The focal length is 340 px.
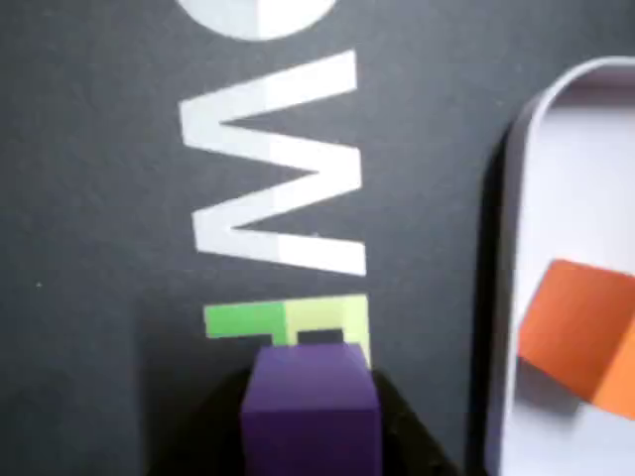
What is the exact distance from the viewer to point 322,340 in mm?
88

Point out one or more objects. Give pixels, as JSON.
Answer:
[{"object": "orange block", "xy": [585, 332]}, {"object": "purple block", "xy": [313, 407]}, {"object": "tray", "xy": [526, 130]}]

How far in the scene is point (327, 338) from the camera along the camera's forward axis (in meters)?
0.088

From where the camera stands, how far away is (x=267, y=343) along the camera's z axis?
8.8cm
